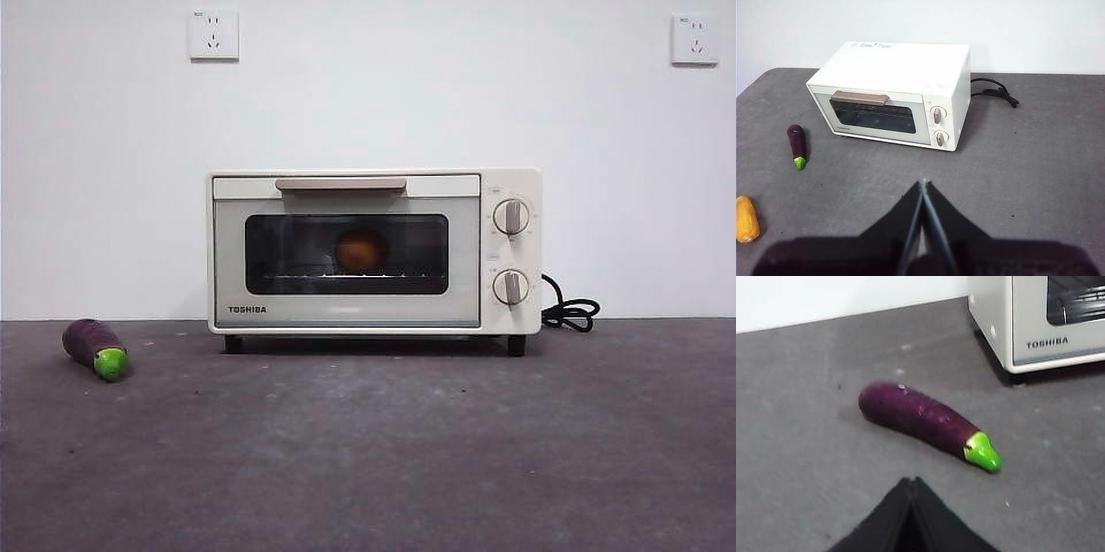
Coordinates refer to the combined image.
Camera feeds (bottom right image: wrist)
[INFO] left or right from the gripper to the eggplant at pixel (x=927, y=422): Right
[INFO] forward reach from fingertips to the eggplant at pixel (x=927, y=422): 245 mm
